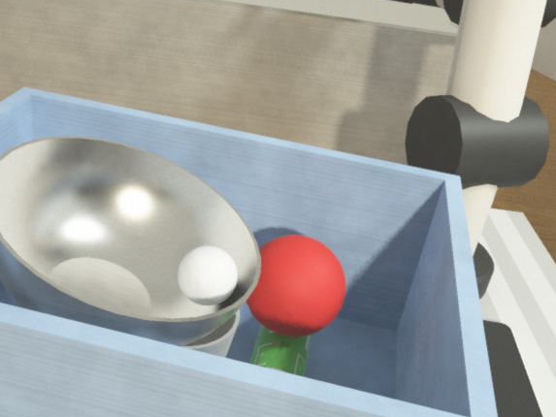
The estimated depth of the bowl at pixel (110, 237) from the camera is 52.5 cm.
A string stretched from the ball at pixel (207, 275) to the bowl at pixel (110, 237) would measure 11.5 cm.
As far as I can tell, the surface at (132, 402) is 34.7 cm from the camera.
Measured from the camera, the ball at pixel (207, 275) is 45.2 cm away.
